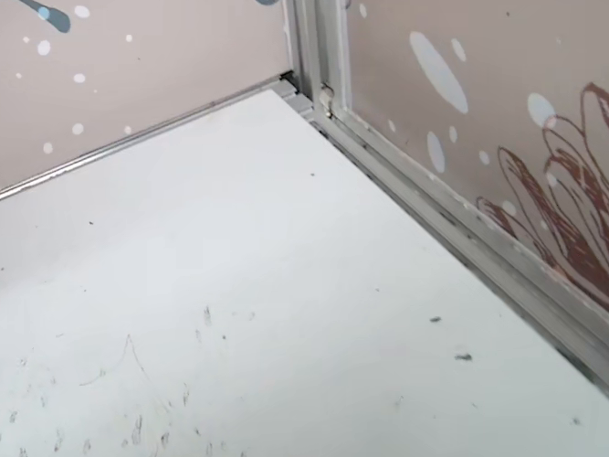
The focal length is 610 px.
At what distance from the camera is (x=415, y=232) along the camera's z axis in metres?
0.380

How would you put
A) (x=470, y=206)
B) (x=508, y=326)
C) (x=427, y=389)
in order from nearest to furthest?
(x=427, y=389)
(x=508, y=326)
(x=470, y=206)

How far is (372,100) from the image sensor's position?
0.526 meters

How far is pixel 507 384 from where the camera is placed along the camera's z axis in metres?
0.304

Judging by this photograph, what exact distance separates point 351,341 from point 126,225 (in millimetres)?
176

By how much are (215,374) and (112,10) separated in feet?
0.952

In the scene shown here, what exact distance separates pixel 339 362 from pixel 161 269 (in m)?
0.128

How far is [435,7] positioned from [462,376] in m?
0.218

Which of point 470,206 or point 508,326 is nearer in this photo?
point 508,326

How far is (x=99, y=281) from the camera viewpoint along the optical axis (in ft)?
1.222

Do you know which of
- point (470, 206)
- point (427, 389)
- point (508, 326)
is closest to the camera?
point (427, 389)

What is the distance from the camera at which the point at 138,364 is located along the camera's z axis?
1.068 ft

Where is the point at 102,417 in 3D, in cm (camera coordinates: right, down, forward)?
(-10.4, 9.1, 30.3)

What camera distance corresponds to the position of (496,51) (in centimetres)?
37.2

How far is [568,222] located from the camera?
0.378 m

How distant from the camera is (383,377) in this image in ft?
1.017

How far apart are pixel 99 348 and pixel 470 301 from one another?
0.662 ft

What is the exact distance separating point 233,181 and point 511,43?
7.45 inches

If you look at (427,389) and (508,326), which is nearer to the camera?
(427,389)

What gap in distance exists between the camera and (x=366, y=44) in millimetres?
499

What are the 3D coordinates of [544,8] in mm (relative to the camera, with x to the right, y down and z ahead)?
(115, -102, 327)

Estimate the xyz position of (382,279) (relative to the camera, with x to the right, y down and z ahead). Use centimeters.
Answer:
(4.0, 2.6, 35.5)
